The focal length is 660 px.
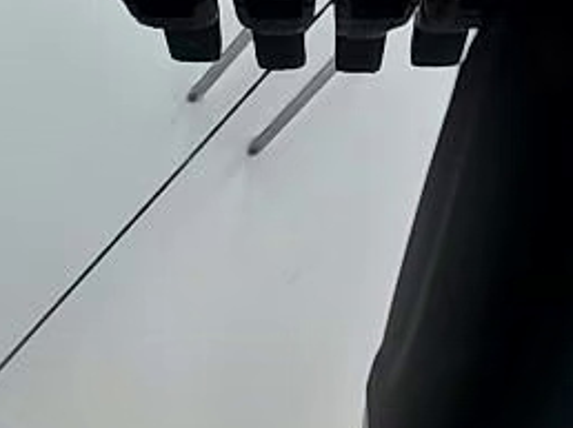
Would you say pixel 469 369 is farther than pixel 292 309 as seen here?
No

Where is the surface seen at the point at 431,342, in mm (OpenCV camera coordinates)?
(13, 11, 58)

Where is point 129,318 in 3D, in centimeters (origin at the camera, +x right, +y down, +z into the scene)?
(-13.4, 8.9, 58.8)

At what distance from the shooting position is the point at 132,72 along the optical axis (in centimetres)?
49.2

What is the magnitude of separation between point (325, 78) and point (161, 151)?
0.142 m

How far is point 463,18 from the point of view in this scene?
0.108 metres

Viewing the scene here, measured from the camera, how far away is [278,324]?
1.835ft

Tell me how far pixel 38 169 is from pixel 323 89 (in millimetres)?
244

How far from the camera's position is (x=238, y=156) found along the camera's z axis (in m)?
0.502

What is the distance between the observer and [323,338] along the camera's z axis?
21.90 inches

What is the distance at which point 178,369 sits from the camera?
0.601 m

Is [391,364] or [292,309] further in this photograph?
[292,309]

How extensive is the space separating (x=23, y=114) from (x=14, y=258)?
5.27 inches

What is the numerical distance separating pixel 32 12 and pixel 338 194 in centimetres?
26.4

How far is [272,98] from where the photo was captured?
0.479 metres

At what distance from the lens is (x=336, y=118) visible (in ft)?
1.556

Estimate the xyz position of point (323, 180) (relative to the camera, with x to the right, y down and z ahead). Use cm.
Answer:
(2.9, -2.6, 49.6)

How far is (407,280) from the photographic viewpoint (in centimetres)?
6.8

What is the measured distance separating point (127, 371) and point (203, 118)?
257 millimetres

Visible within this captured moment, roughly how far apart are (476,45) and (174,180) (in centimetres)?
47.3
